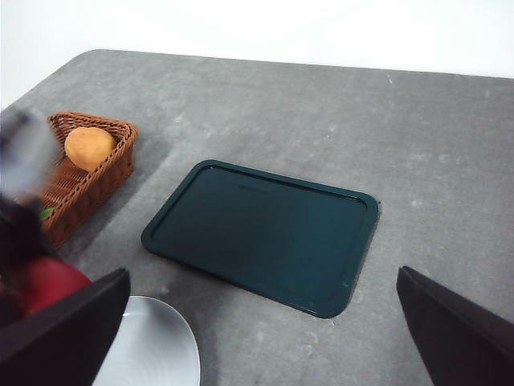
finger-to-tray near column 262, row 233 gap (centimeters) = 31.1
